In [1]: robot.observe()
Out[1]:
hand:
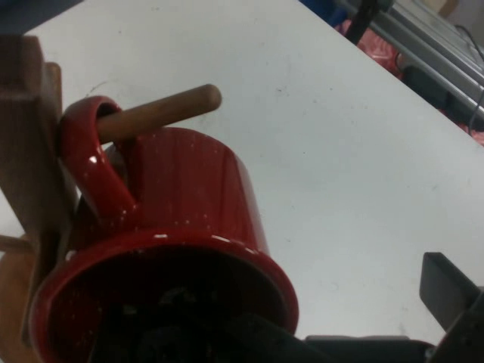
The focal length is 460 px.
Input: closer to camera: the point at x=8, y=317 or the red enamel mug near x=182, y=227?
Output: The red enamel mug near x=182, y=227
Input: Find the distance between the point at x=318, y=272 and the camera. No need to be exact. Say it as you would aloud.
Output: Eighteen inches
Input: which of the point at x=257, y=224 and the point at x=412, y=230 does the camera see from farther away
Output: The point at x=412, y=230
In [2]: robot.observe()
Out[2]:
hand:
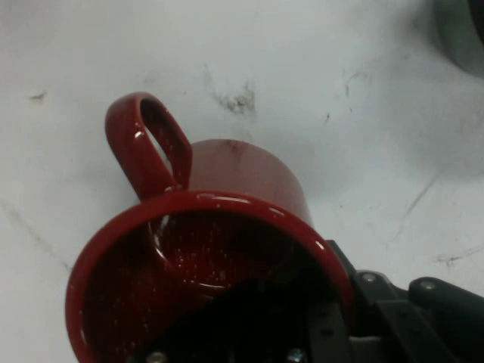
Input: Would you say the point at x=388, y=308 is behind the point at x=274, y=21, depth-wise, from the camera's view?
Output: No
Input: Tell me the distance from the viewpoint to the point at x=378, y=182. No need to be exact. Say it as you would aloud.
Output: Ten inches
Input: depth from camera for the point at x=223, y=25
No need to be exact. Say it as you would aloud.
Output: Nine inches
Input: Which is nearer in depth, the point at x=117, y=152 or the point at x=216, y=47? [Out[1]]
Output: The point at x=117, y=152
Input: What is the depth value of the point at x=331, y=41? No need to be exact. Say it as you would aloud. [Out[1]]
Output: Twenty-four inches
